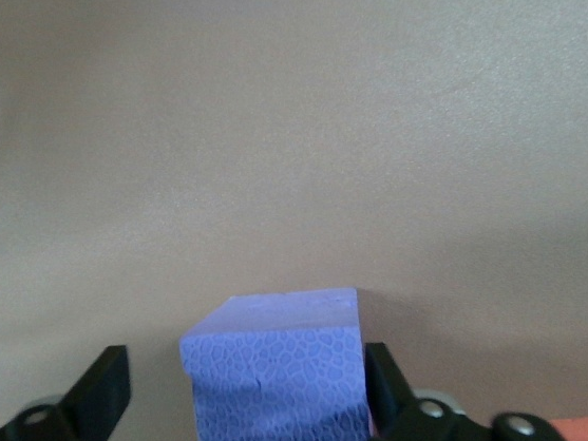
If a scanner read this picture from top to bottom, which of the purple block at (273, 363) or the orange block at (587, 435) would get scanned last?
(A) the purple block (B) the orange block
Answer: B
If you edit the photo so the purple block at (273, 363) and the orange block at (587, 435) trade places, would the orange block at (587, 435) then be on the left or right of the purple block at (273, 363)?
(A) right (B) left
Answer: B
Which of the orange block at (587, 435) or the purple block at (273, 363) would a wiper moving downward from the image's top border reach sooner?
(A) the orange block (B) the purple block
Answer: B
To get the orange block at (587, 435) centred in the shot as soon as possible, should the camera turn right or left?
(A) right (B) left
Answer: A
